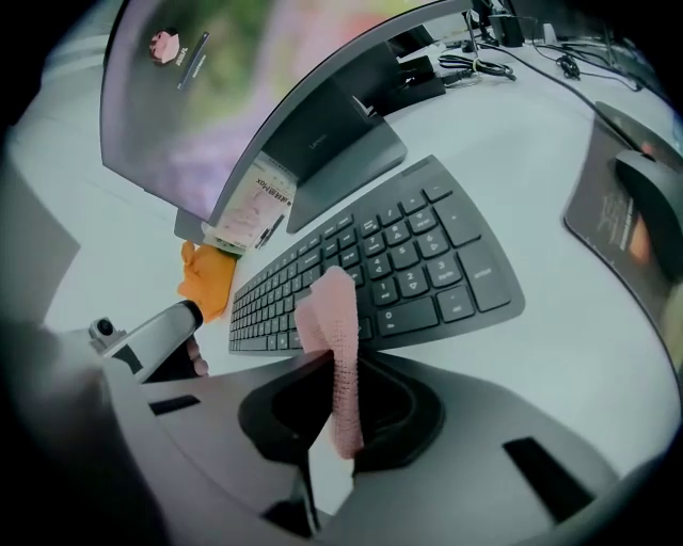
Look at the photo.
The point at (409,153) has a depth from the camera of 15.3 cm.
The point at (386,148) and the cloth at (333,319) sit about 20.4 cm from each other.
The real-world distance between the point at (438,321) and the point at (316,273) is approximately 10.9 cm.
